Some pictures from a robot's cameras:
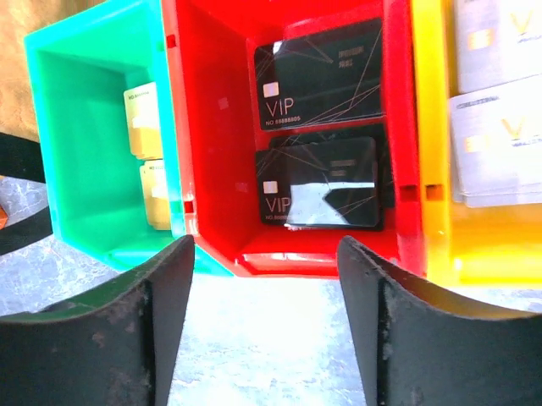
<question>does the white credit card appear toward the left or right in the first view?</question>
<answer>right</answer>
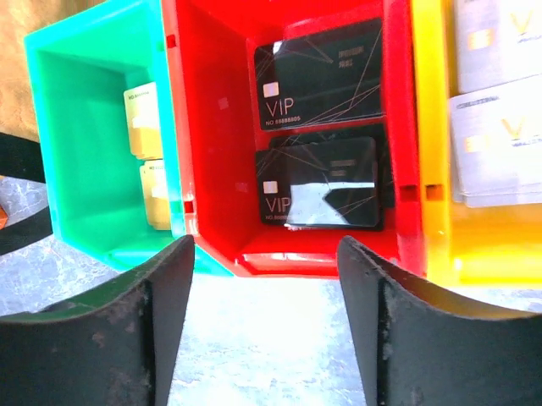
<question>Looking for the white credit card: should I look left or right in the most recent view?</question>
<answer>right</answer>
